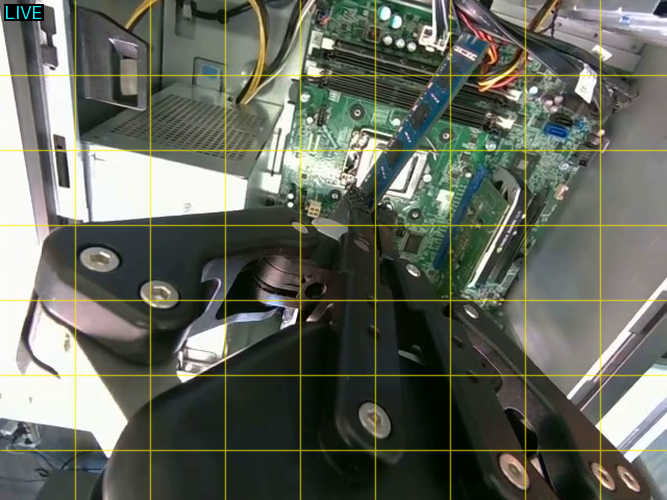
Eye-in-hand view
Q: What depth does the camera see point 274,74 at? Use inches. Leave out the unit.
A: 12.0
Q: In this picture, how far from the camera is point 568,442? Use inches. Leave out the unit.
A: 3.2
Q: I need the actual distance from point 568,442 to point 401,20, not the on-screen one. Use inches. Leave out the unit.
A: 11.2
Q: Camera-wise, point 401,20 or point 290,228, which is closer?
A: point 290,228
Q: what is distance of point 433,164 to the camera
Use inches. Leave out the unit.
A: 13.7
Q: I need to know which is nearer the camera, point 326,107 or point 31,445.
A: point 326,107
